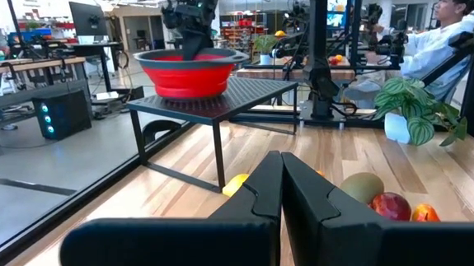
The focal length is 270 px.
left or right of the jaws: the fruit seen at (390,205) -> right
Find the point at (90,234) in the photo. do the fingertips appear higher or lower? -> higher
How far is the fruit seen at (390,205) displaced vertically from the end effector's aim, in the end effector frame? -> 17.0 cm down
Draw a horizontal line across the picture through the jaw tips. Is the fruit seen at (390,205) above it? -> no
